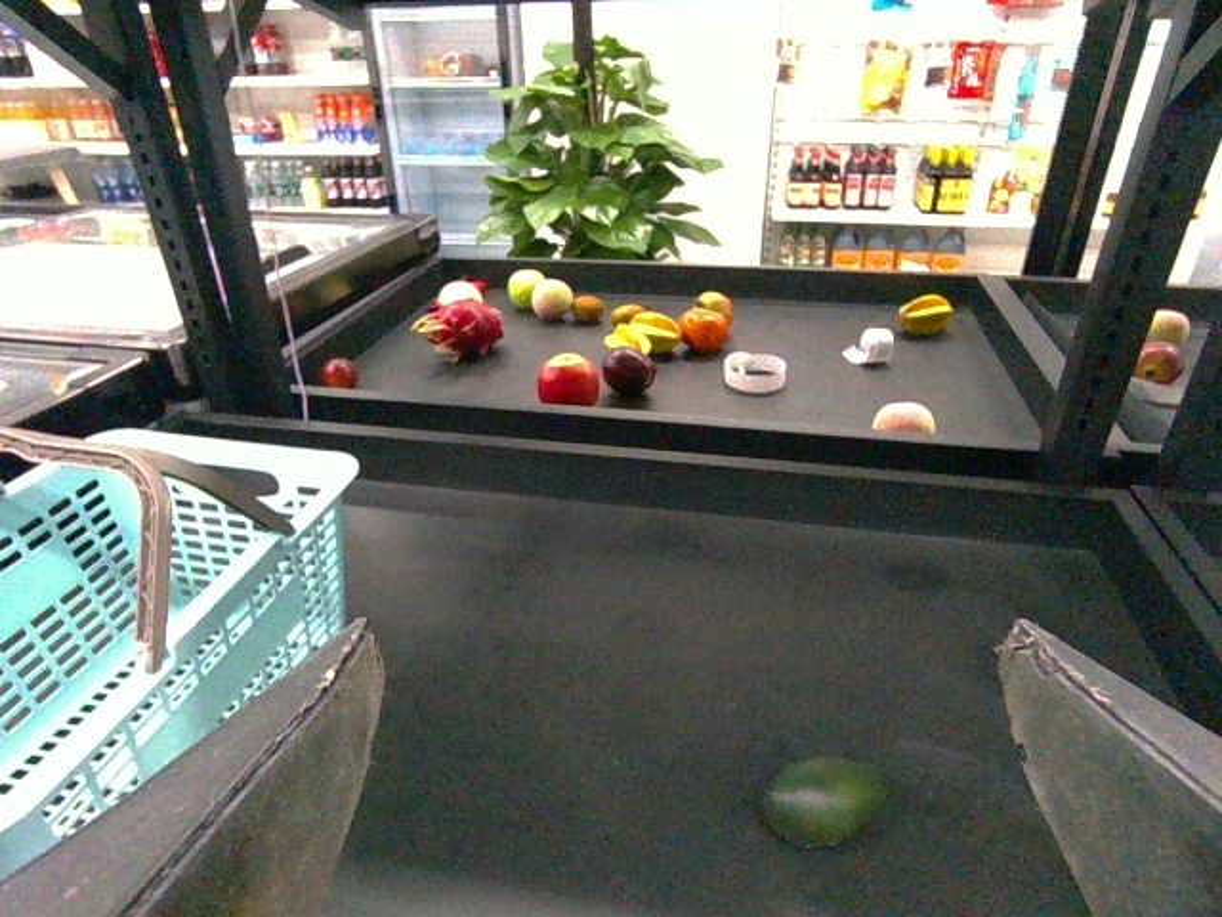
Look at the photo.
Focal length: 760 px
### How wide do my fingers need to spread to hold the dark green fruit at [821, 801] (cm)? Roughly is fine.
6

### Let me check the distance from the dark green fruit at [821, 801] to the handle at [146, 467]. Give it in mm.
477

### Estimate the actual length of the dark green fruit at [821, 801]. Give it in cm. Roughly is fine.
8

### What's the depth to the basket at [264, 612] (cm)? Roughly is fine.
54

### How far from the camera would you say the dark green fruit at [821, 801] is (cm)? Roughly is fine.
52

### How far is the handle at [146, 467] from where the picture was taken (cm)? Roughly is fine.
43

